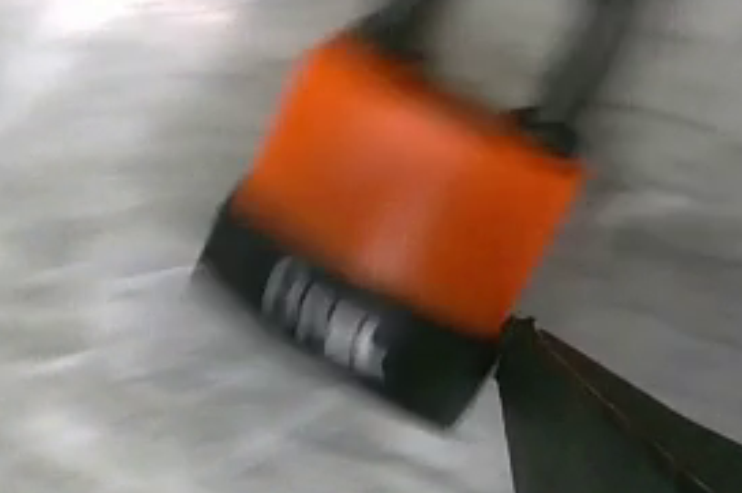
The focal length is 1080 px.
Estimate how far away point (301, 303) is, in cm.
14.8
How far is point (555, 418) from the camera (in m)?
0.122
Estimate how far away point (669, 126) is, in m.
0.151
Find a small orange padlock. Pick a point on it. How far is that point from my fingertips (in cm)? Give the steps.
Where the fingertips would meet: at (218, 350), depth: about 14.9 cm
Small orange padlock: at (391, 221), depth: about 14.2 cm
Ahead = object depth - fingertip depth = 14.2 - 14.9 = -0.7 cm
Right of the fingertips: about 2.3 cm
Down from the fingertips: about -1.8 cm
Straight-line distance = sqrt(ahead^2 + right^2 + down^2) = sqrt((-0.7)^2 + 2.3^2 + (-1.8)^2) = 3.0 cm
